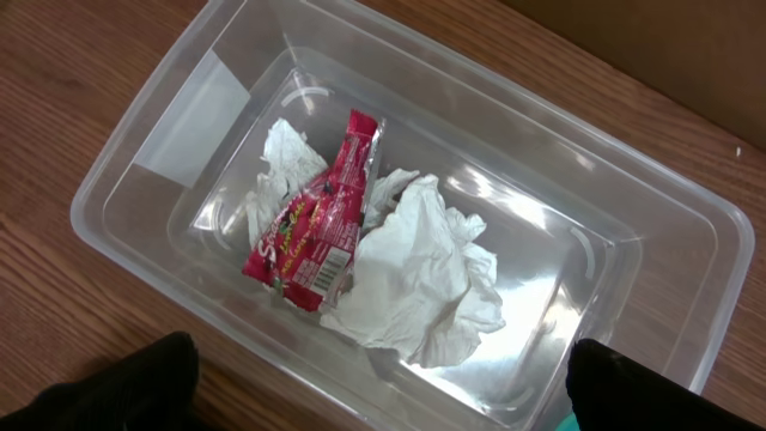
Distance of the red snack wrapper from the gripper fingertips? About 18.1 cm
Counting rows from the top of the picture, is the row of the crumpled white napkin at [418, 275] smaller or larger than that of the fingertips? Smaller
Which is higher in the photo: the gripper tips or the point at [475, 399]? The gripper tips
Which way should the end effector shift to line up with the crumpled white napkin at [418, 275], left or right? Right
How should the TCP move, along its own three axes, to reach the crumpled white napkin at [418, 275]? Right 2.4 cm, then down 8.1 cm, then forward 15.0 cm
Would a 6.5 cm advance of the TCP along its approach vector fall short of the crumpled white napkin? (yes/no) Yes
